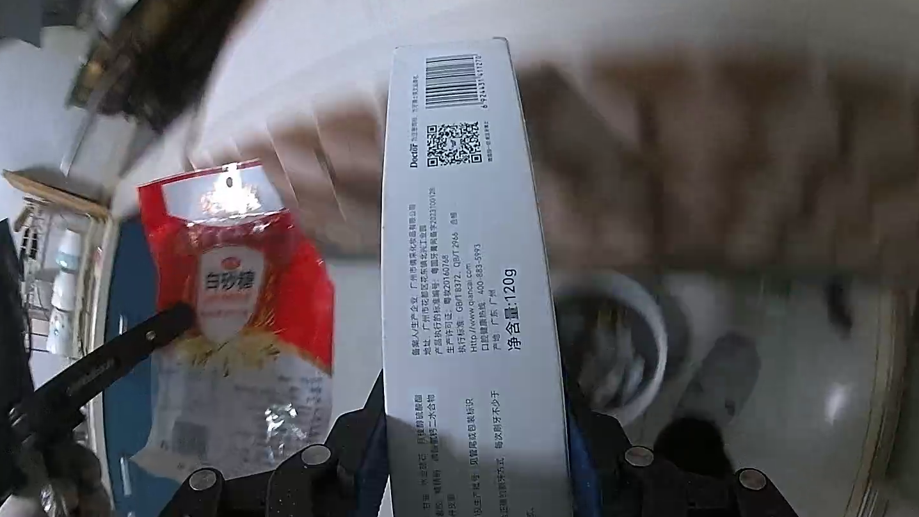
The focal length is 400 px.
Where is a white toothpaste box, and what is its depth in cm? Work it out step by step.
Position in the image: (473, 293)
Endpoints: (383, 356), (558, 341)
Size in the image = sqrt((558 - 383)^2 + (356 - 341)^2) = 176 px
True size ≈ 4.2 cm
Distance from the camera = focal length * true size / size in the image = 400 * 4.2 / 176 = 9.5 cm
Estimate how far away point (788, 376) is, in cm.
60.3
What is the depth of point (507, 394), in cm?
9.0
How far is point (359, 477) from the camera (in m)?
0.070
